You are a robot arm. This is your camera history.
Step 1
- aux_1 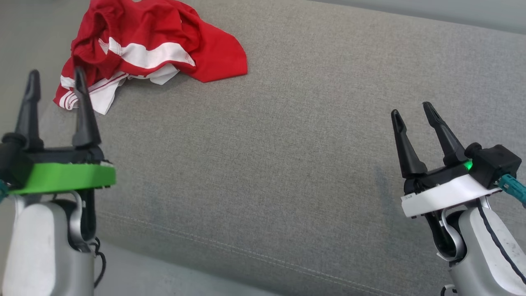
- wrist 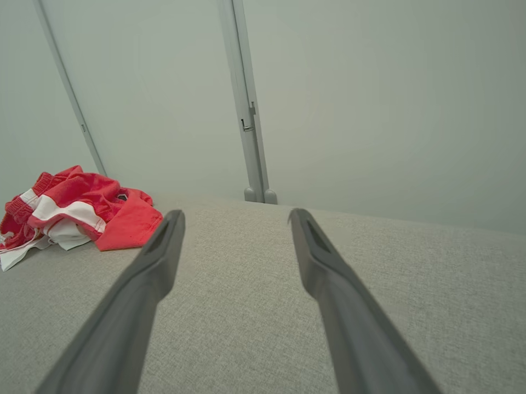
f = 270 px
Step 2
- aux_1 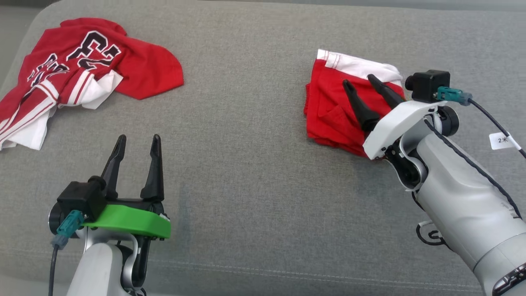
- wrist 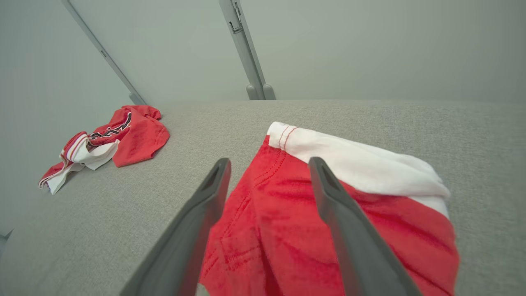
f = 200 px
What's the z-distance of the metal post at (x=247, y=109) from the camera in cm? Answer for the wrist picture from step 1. roughly 70 centimetres
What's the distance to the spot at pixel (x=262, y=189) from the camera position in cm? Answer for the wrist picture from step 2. roughly 15 centimetres
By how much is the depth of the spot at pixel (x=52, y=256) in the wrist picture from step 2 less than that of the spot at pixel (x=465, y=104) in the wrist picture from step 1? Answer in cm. 23 centimetres
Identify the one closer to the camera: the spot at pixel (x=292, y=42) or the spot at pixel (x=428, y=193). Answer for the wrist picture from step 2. the spot at pixel (x=428, y=193)
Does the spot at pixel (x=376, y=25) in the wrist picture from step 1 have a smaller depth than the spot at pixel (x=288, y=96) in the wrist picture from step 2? yes
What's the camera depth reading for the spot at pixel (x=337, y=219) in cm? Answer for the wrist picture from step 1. roughly 38 centimetres
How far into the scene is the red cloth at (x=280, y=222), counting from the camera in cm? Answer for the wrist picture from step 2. roughly 13 centimetres
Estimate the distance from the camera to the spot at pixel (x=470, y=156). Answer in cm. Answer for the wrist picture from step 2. roughly 17 centimetres
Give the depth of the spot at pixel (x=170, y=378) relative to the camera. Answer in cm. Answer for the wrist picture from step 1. roughly 19 centimetres
